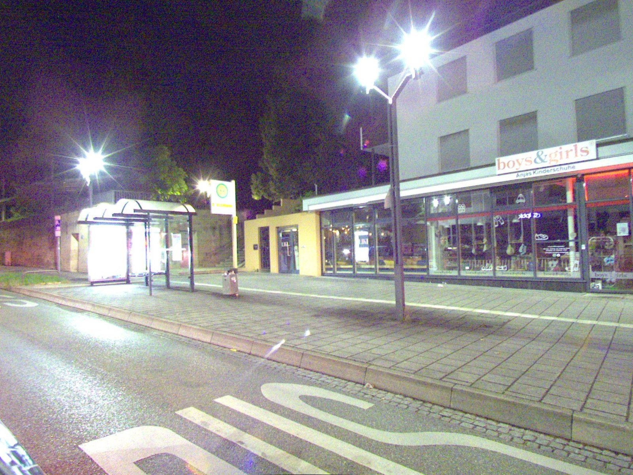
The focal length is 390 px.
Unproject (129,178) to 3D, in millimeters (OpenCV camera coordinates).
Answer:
(-14982, -4586, 31403)

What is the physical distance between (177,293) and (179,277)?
6825 mm

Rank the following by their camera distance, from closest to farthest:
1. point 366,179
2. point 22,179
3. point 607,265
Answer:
point 607,265
point 366,179
point 22,179

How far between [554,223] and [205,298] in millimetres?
18713

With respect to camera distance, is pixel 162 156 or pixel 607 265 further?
pixel 162 156

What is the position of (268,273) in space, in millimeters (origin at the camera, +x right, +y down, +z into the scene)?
(-2308, 1689, 19142)

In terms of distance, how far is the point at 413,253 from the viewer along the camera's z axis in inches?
680

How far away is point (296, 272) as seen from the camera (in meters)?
18.0

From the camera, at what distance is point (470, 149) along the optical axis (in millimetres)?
15808

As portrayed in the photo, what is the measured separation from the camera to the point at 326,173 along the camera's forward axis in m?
25.1

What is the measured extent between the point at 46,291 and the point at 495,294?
13.1 m

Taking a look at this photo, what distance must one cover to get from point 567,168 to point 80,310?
41.3 ft

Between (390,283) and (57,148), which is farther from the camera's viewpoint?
(57,148)

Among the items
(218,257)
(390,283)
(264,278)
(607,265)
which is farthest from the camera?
(218,257)

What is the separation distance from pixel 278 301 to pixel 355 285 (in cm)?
384

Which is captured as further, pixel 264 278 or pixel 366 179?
pixel 366 179

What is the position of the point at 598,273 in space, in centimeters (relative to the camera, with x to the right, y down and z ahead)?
(704, 87, 996)

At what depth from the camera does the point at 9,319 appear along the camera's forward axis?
8.14 m

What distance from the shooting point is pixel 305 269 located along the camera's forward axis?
683 inches

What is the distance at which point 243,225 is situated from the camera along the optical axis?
2560cm

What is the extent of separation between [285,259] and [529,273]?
36.4 ft

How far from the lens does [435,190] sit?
41.2 ft

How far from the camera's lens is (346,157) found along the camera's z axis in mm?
26314
